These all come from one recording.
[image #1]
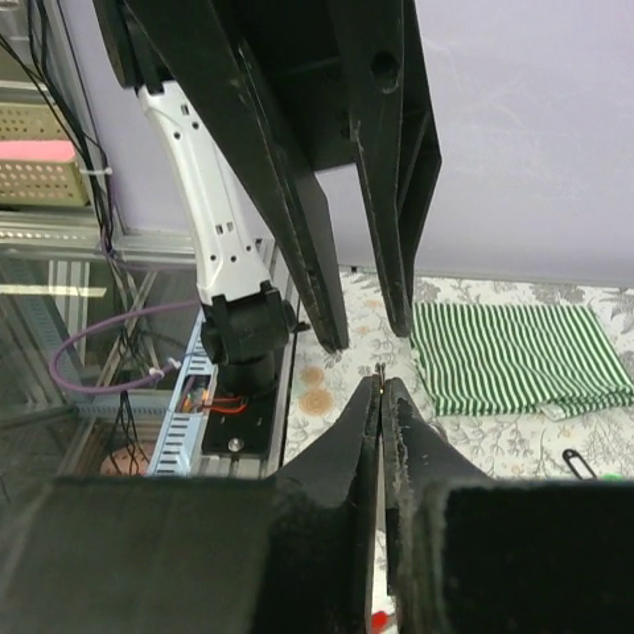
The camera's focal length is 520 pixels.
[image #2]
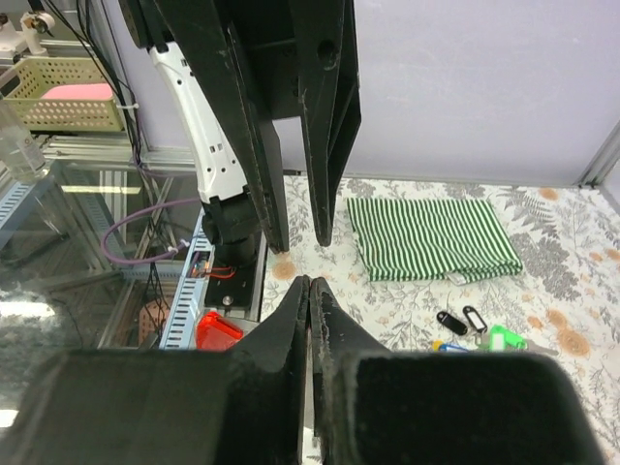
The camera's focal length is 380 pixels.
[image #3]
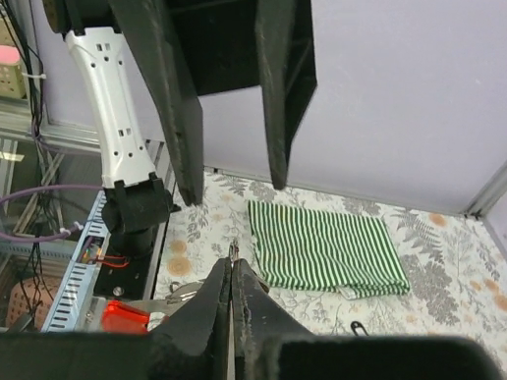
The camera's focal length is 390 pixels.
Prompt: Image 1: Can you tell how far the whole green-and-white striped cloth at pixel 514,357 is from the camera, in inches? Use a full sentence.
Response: The camera sees the whole green-and-white striped cloth at pixel 514,357 at a depth of 26.7 inches.

